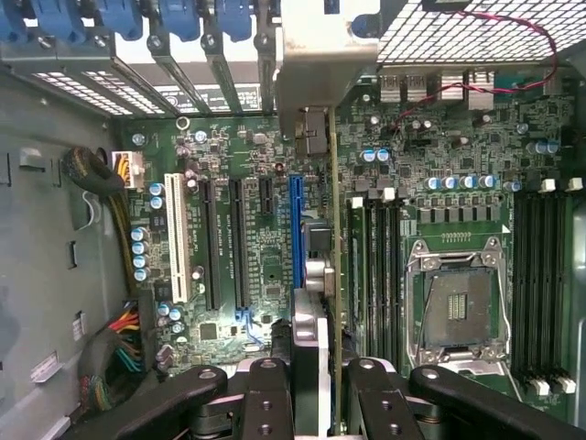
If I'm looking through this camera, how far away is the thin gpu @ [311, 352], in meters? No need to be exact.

about 0.11 m

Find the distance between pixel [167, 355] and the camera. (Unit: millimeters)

about 250 mm

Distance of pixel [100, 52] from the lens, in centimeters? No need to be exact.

about 13 cm

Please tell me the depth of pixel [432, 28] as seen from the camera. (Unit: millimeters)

about 167 mm

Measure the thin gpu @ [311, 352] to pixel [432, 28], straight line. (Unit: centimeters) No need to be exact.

about 15 cm

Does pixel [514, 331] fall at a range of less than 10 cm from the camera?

no

